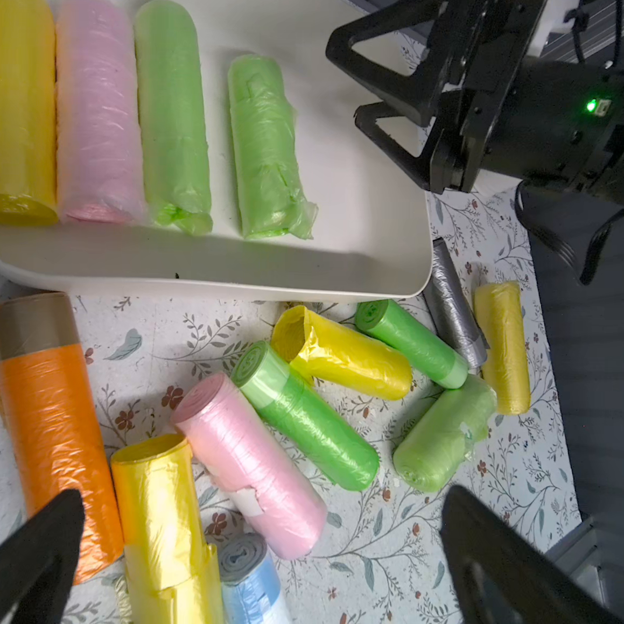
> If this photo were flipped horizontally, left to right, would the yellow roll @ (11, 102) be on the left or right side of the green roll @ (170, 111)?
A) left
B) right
B
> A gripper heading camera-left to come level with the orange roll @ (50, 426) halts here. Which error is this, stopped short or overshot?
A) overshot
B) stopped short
B
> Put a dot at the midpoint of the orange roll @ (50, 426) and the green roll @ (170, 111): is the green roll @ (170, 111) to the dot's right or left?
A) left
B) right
B
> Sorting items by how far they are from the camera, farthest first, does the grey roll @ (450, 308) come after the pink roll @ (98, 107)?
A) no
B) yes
A
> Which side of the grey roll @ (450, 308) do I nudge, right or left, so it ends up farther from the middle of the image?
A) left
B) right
A
